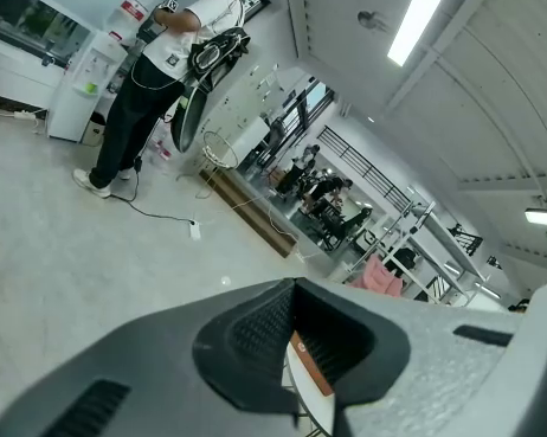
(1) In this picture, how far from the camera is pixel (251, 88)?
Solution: 2.00 m.
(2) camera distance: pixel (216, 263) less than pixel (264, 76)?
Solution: Yep.
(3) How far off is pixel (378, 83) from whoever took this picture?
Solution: 2.03 m.
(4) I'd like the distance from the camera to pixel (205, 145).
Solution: 2.14 m.
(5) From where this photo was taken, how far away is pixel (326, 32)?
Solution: 1.81 m.
